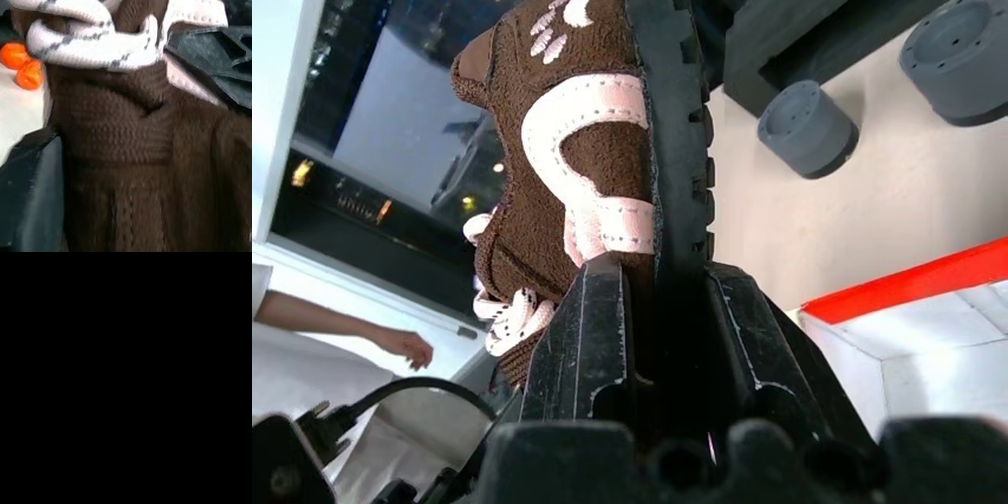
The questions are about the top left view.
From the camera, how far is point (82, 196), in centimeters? 9.5 cm
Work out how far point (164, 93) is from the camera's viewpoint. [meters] 0.102 m
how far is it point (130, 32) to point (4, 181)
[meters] 0.048 m
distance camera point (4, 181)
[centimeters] 7.3 cm
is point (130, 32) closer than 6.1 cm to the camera No
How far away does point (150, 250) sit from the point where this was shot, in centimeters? 9.6 cm
